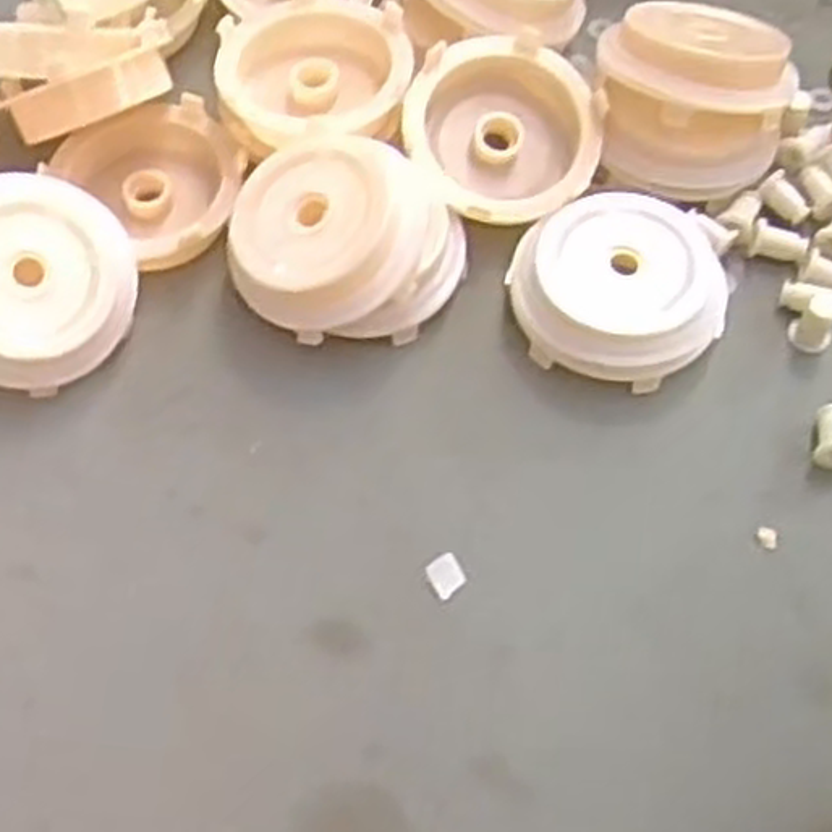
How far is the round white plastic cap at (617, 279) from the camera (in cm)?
34.0
